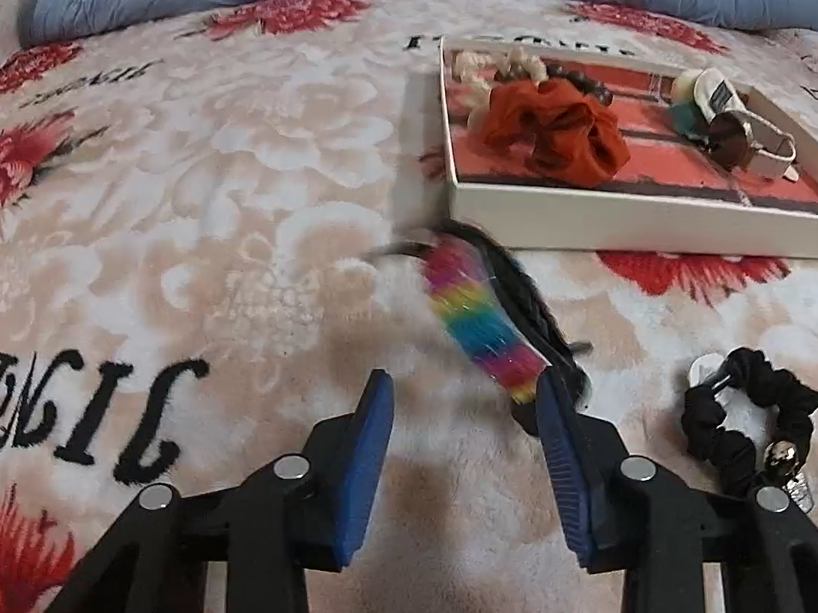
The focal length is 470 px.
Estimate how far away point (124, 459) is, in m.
0.123
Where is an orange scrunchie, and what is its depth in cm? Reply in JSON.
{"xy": [581, 147], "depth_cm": 24.6}
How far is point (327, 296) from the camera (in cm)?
19.2
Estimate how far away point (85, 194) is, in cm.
23.3
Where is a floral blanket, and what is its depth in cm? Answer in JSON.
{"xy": [119, 279], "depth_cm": 18.4}
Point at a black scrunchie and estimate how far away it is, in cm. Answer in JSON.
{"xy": [768, 387], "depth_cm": 15.4}
